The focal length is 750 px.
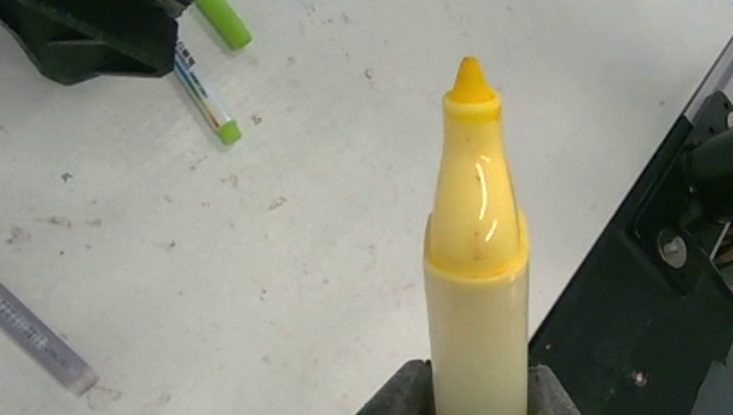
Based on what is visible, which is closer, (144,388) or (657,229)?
(144,388)

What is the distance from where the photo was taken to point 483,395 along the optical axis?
10.0 centimetres

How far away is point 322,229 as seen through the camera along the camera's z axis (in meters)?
0.398

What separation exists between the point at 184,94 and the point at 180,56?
0.018m

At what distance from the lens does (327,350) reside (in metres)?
0.376

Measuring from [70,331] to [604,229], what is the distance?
0.332 m

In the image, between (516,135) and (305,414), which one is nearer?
(305,414)

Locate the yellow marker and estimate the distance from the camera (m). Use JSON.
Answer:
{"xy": [479, 232], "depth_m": 0.092}

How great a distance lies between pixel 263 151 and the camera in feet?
1.308

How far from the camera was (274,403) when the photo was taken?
0.355 meters

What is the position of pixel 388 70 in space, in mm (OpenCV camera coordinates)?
(15, -79, 455)

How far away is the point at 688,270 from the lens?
1.704 ft

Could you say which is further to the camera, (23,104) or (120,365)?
(23,104)

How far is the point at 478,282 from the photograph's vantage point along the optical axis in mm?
93

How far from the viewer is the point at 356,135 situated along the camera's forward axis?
16.84 inches

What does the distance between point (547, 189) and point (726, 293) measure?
0.595 ft

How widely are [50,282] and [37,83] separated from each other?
89 mm

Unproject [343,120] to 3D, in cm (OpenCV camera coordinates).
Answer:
(-1.0, -4.7, 42.7)
